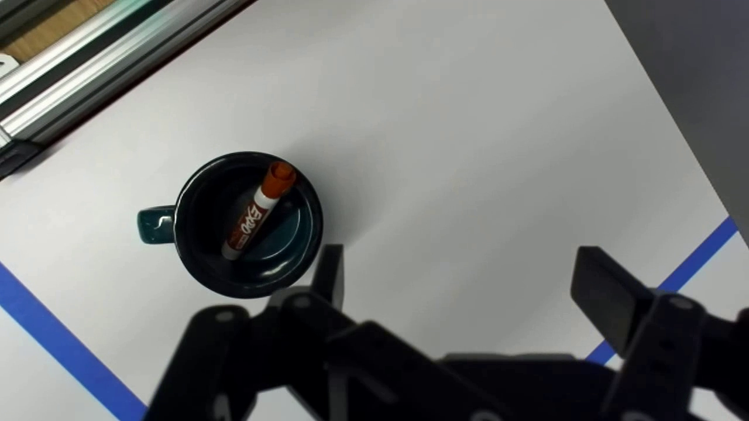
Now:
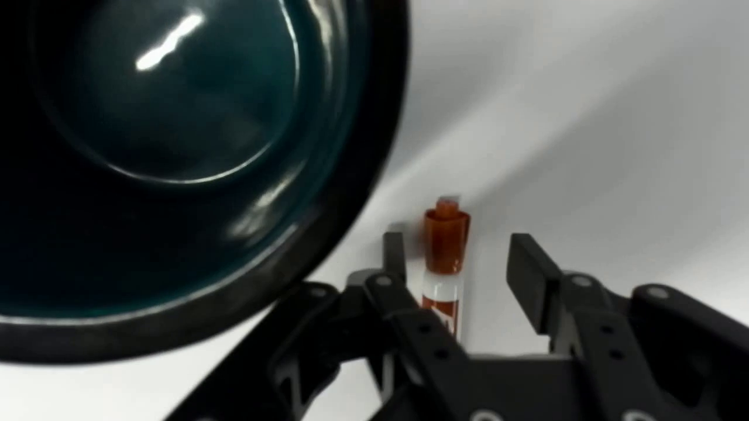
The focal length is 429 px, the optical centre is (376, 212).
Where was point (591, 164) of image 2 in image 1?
[432, 242]
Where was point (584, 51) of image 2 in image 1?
[419, 196]
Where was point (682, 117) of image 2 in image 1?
[474, 220]
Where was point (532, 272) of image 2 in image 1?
on the gripper
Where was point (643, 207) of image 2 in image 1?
[463, 261]
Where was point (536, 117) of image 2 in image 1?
[402, 223]
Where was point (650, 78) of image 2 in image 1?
[454, 204]
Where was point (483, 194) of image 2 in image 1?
[382, 257]
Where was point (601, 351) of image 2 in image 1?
on the gripper
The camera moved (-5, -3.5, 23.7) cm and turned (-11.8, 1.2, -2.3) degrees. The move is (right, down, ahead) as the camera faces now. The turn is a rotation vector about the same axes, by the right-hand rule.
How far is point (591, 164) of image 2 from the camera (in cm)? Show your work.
In image 1: (432, 242)
Lens distortion: small
With the camera's turn undone = (432, 242) rotated by (11.8, -1.2, 2.3) degrees = (424, 155)
Shift in x = 424 − 591 = -167 px
Pixels from centre = 424 − 376 = 48 px
Depth = (focal length × move right − pixels from centre × move ahead) ÷ shift = (429 × (-5) − 48 × 23.7) ÷ (-167) = (-2145 − 1137.6) ÷ (-167) = -3282.6 ÷ (-167) = 19.7 cm
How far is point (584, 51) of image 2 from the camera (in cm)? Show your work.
In image 1: (419, 196)
Lens distortion: small
With the camera's turn undone = (419, 196) rotated by (11.8, -1.2, 2.3) degrees = (413, 107)
Shift in x = 413 − 584 = -171 px
Pixels from centre = 413 − 376 = 37 px
Depth = (focal length × move right − pixels from centre × move ahead) ÷ shift = (429 × (-5) − 37 × 23.7) ÷ (-171) = (-2145 − 876.9) ÷ (-171) = -3021.9 ÷ (-171) = 17.7 cm
